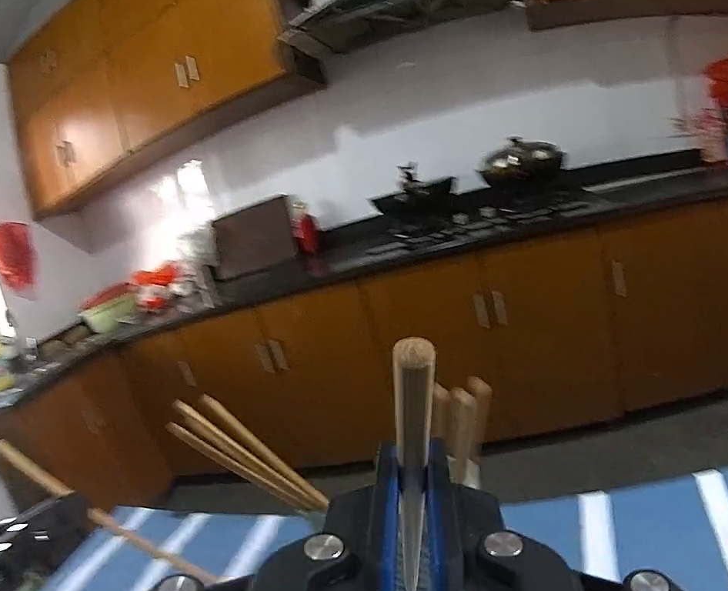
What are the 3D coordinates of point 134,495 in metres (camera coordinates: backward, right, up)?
(-1.685, -0.983, -0.801)

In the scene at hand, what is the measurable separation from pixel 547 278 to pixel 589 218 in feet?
0.740

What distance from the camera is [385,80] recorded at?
1.843 meters

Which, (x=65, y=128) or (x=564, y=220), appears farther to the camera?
(x=65, y=128)

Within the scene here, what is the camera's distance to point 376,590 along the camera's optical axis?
65mm

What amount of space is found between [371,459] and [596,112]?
164.6 cm

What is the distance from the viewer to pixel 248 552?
0.502 meters

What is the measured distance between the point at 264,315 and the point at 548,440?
1091 millimetres

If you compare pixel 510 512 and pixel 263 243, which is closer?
pixel 510 512

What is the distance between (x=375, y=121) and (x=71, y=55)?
154.6 cm

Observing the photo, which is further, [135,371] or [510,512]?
[135,371]

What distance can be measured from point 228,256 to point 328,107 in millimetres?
812

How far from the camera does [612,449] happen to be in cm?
134.6

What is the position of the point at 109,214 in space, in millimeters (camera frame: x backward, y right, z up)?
(-2370, -1437, 480)

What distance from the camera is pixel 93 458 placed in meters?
1.555

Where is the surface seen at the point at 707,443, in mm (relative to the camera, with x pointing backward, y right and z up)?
(-1166, 1095, -456)

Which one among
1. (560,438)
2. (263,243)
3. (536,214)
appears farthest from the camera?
(263,243)

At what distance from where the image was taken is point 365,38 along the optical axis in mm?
1723

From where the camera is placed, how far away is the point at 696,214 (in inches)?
46.02

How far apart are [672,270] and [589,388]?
479mm

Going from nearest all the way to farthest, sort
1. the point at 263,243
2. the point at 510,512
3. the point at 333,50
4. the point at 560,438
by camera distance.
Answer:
the point at 510,512 → the point at 560,438 → the point at 333,50 → the point at 263,243

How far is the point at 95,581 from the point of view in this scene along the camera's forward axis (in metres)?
0.492

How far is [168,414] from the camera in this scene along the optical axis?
1854 mm
